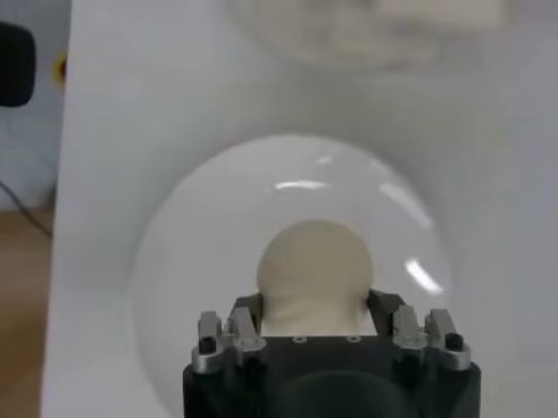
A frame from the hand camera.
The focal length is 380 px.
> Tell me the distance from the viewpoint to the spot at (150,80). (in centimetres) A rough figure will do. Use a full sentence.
The estimated depth of the spot at (150,80) from the camera is 37cm.
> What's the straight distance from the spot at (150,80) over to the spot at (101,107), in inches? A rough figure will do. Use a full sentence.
The 3D distance between the spot at (150,80) and the spot at (101,107) comes to 2in.
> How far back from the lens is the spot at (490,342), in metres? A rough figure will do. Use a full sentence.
The distance from the camera to the spot at (490,342) is 0.42m.
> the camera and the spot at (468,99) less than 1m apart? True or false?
True
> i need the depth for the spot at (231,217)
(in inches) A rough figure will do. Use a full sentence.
The distance between the lens and the spot at (231,217) is 14in.
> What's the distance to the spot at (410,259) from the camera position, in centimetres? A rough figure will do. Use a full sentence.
Relative to the camera, the spot at (410,259) sits at a depth of 39cm.
